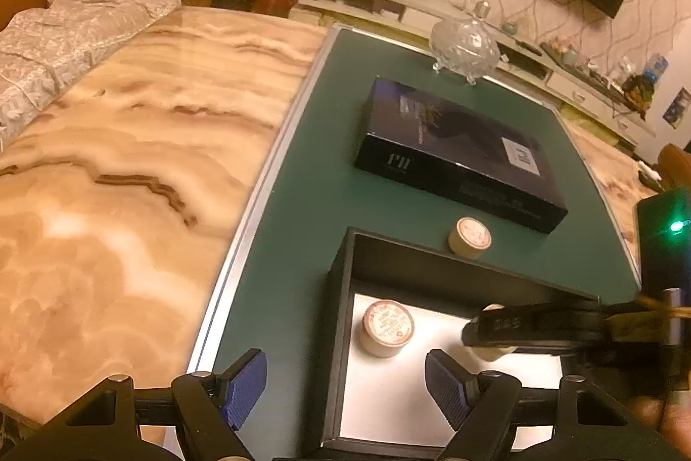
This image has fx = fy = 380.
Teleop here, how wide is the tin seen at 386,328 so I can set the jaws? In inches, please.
roughly 1.6 inches

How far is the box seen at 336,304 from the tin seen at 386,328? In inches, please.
roughly 2.1 inches

